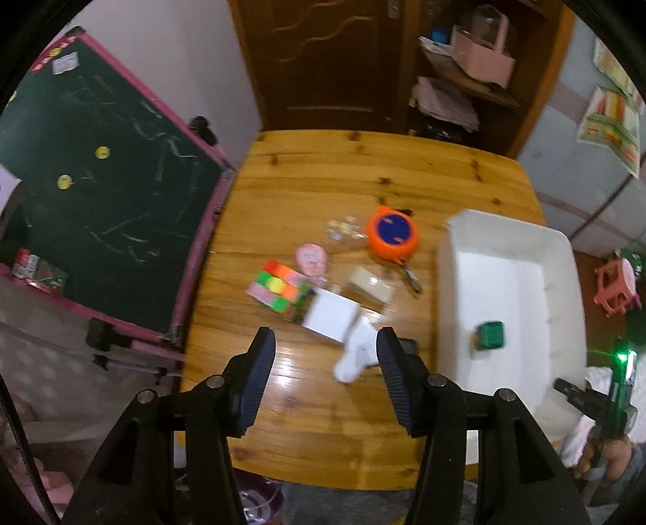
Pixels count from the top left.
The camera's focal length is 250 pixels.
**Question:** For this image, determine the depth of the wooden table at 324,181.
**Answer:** ~16.6in

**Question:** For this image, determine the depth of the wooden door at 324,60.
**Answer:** ~37.4in

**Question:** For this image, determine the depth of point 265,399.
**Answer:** ~11.4in

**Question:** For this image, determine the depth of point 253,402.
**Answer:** ~2.9in

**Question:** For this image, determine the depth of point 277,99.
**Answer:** ~48.0in

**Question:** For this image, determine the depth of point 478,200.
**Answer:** ~15.3in

